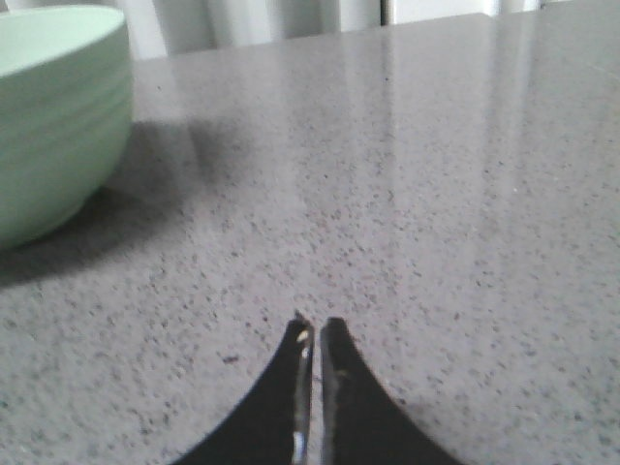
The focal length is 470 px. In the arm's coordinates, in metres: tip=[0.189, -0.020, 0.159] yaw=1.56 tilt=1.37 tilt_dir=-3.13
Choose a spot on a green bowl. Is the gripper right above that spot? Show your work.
Green bowl: at (65, 63)
Going straight down, the gripper lands: below the picture
Offset right in the picture ≈ -0.097 m
Offset up in the picture ≈ 0.129 m
Picture right, in the arm's axes = (cos(yaw), sin(yaw)) = (cos(1.56), sin(1.56)) = (0.011, 1.000)
Picture up, in the arm's axes = (-sin(yaw), cos(yaw)) = (-1.000, 0.011)
Move = offset right · picture right + offset up · picture up = -0.097 · (0.011, 1.000) + 0.129 · (-1.000, 0.011) = (-0.130, -0.096) m
Goal = tip + move = (0.189, -0.020) + (-0.130, -0.096) = (0.059, -0.116) m
Distance to move = √((-0.130)² + (-0.096)²) = 0.162 m
Lined up (within 0.02 m)? 0.162 ≥ 0.02, so no
